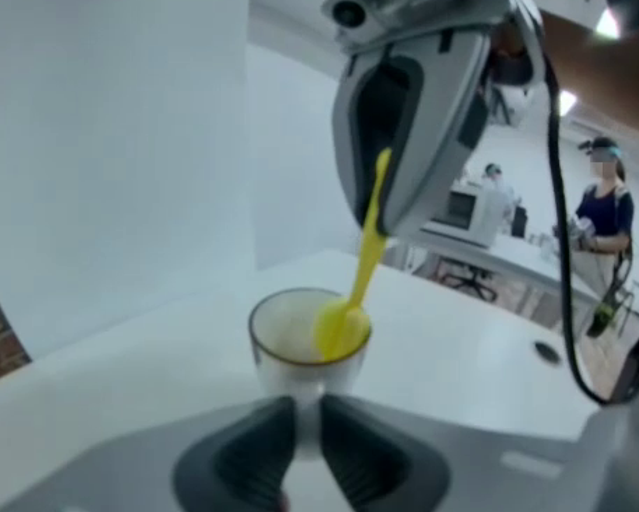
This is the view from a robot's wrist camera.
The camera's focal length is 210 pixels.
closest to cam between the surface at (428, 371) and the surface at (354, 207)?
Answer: surface at (354, 207)
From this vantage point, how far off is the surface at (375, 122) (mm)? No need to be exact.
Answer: 116
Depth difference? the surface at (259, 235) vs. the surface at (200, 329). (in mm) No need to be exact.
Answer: 365
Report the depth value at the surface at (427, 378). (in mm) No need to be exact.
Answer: 185
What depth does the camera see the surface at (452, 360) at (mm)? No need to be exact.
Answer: 210
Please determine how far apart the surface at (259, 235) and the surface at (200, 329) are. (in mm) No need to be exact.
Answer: 396
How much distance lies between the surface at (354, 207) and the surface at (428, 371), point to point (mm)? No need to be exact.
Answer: 198
